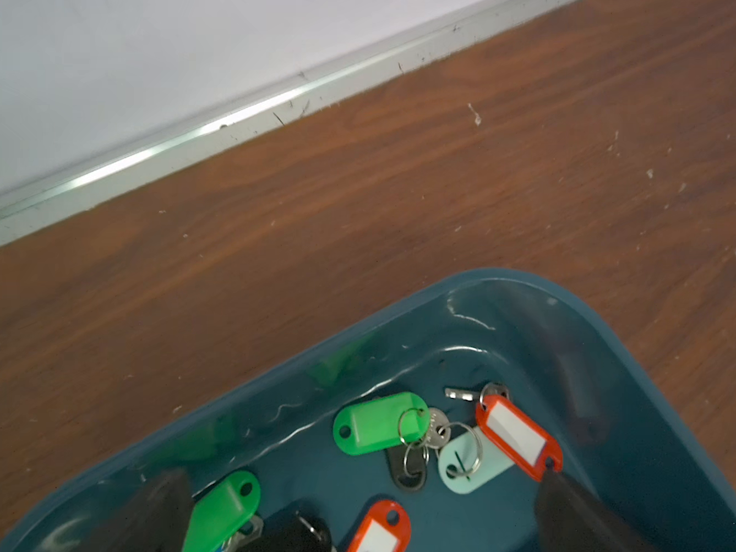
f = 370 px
Prompt: If you edit the photo so the green tag near 228,506 and the green-tagged key near 367,424 trade places, would the green-tagged key near 367,424 then be on the right or left of the green tag near 228,506?
[A] left
[B] right
Response: A

Prompt: If this shot were displayed mirrored, like a selfie preview, is the green-tagged key near 367,424 on the right or left of the green tag near 228,506?
[A] right
[B] left
Response: B

